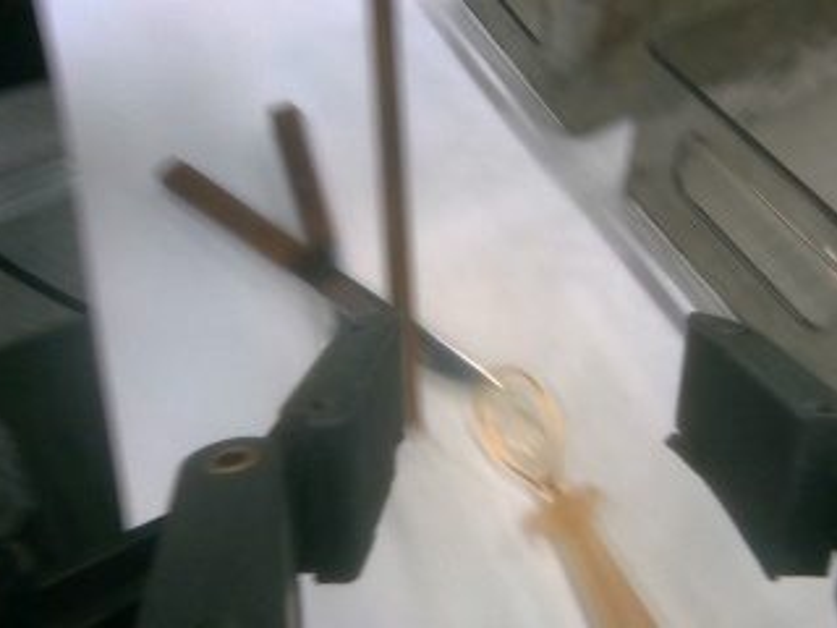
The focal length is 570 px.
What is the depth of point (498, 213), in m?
0.272
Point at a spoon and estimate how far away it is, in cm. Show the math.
Position in the image: (521, 425)
Edges: (531, 518), (592, 487)
Size in the image = √((592 − 531)² + (518 − 487)²) = 68 px
Actual size ≈ 2.5 cm
Depth = focal length × actual size / size in the image = 570 × 2.5 / 68 = 21.0 cm
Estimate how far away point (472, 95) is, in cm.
31.4
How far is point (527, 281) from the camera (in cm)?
25.2
